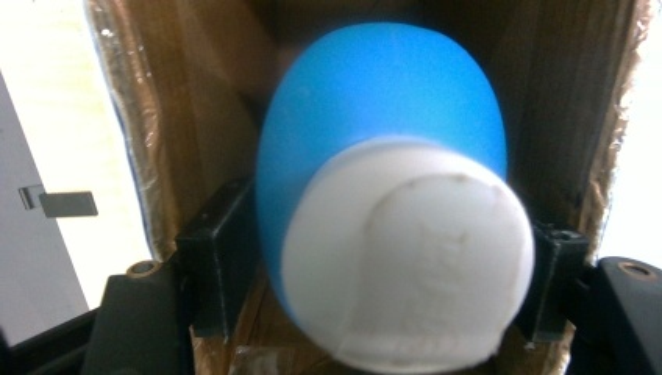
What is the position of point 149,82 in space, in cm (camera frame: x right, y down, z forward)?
(-3.8, -2.2, 7.0)

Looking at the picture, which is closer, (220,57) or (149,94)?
(149,94)

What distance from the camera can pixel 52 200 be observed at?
0.278m

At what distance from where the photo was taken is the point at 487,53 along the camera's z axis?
0.392 feet

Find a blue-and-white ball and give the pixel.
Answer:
(391, 203)

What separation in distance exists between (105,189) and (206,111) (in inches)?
8.94

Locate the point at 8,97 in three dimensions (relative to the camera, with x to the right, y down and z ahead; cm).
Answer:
(-23.9, -6.7, 25.0)

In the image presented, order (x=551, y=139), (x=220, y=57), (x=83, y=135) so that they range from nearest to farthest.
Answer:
(x=551, y=139) < (x=220, y=57) < (x=83, y=135)

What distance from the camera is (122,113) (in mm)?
67

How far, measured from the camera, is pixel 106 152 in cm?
26.1

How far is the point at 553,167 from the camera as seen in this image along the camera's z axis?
0.083m

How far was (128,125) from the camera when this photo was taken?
2.68 inches

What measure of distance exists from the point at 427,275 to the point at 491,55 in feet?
0.313

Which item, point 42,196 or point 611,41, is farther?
point 42,196

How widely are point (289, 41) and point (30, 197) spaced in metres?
0.254

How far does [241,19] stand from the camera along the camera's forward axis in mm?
137

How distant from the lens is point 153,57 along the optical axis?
72 millimetres

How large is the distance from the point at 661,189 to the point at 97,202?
1.392 ft
